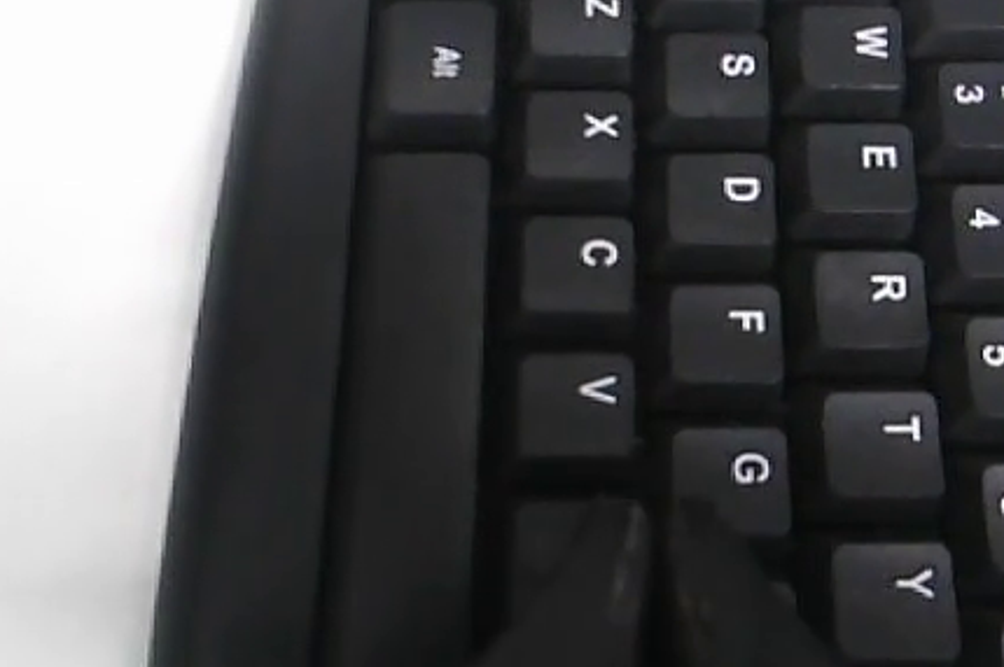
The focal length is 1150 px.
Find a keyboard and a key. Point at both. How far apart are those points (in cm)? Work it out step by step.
Keyboard: pixel (778, 169), depth ~ 15.8 cm
Key: pixel (437, 47), depth ~ 16.0 cm
Gap across the image ~ 5.0 cm
Depth gap = 16.0 - 15.8 = 0.2 cm
Total distance = sqrt(gap across the image**2 + depth gap**2) = sqrt(5.0**2 + 0.2**2) = 5.0 cm
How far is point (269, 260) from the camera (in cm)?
15.3
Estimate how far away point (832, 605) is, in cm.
13.5
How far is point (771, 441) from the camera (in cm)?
14.2
